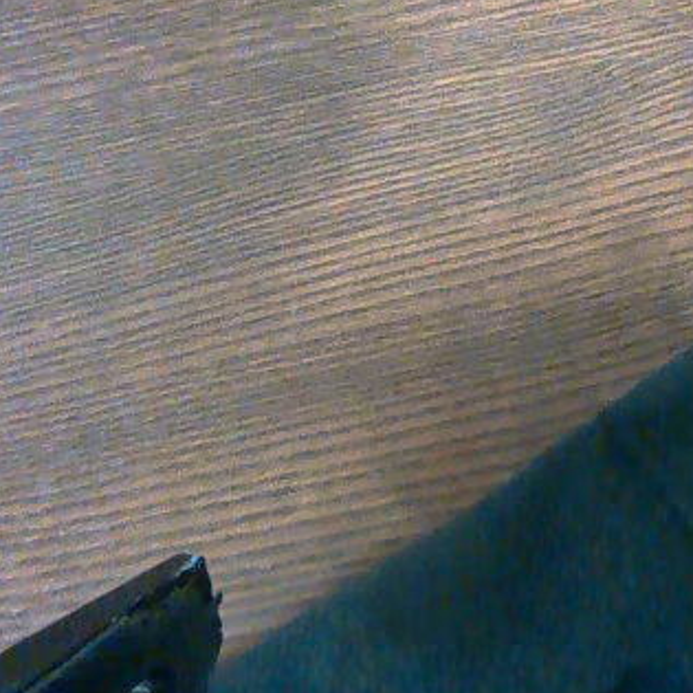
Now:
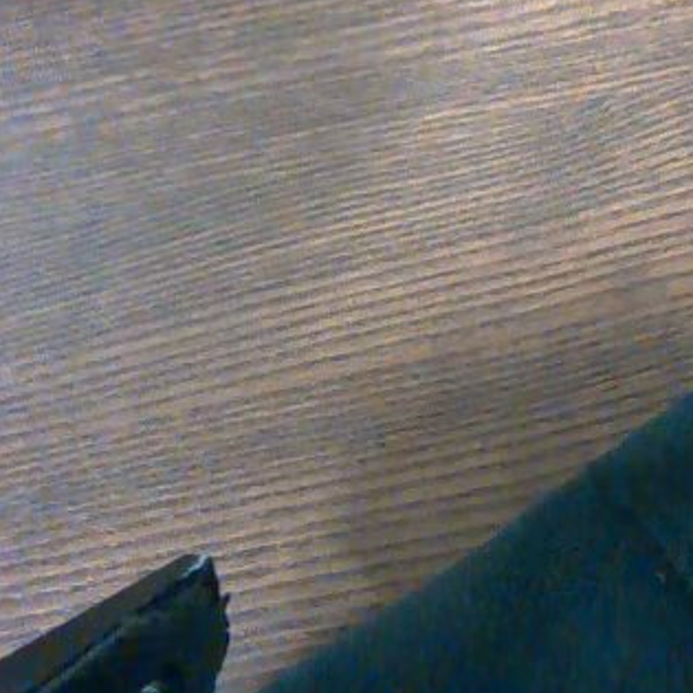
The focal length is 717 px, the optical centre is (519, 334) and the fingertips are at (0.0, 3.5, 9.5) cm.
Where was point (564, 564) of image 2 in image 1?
[573, 504]
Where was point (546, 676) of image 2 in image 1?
[558, 606]
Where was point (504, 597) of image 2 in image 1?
[519, 535]
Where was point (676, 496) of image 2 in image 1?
[678, 441]
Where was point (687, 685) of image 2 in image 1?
[686, 611]
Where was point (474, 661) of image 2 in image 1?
[490, 593]
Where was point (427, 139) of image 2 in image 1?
[439, 104]
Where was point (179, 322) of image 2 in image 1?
[205, 279]
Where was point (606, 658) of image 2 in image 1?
[612, 589]
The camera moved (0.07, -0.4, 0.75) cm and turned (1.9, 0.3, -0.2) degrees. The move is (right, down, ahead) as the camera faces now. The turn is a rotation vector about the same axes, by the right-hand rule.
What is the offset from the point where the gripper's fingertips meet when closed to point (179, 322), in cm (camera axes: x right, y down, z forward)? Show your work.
Match in image 1: (205, 279)
Lens distortion: small
Corrected for the turn = (205, 279) rotated by (-1.9, -0.3, 0.2) degrees = (201, 302)
Disparity in x = 201 − 179 = 22 px
Pixels from centre = 201 − 519 = -318 px
Depth = (focal length × move right − pixels from centre × move ahead) ÷ disparity = (717 × 0.07 − (-318) × 0.75) ÷ 22 = (50.19 − (-238.5)) ÷ 22 = 288.69 ÷ 22 = 13.1 cm
Right of the camera = (x − centre x) × depth ÷ focal length = (179 − 519) × 13.1 ÷ 717 = -6.2 cm
Down from the camera = (y − centre y) × depth ÷ focal length = (322 − 334) × 13.1 ÷ 717 = -0.2 cm
Offset = (right, down, depth) − fingertips = (-6.2, -0.2, 13.1) − (0.0, 3.5, 9.5) = (-6.2, -3.7, 3.6) cm
Between the fingers? no
